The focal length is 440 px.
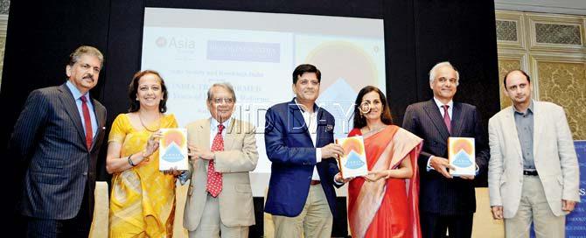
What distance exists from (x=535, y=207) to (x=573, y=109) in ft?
12.0

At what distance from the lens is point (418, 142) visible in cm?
253

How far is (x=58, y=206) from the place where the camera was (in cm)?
212

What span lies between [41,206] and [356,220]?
1645 mm

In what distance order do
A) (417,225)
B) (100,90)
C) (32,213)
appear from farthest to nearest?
(100,90), (417,225), (32,213)

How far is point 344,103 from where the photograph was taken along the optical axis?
4.04 metres

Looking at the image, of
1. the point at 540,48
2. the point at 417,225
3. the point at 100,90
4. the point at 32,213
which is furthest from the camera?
the point at 540,48

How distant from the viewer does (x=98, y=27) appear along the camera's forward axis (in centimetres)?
397

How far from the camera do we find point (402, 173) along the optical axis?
8.18 feet

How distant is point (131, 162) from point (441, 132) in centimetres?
182

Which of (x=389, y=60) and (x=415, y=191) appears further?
(x=389, y=60)

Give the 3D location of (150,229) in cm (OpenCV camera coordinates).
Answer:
(-73, 57, 224)

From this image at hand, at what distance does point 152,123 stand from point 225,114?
40cm

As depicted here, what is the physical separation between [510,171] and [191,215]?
1.88 metres

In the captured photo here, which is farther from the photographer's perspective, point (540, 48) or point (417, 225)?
point (540, 48)

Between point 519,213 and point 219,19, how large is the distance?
9.51 feet

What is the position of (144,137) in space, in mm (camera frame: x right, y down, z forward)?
(-800, 101, 2352)

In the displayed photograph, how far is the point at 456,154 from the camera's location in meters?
2.50

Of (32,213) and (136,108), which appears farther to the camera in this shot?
(136,108)

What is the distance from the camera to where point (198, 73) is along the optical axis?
155 inches

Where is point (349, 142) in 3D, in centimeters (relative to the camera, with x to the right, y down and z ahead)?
(31, 13, 243)

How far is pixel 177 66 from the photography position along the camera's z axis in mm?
3922

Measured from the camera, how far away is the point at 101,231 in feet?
10.7
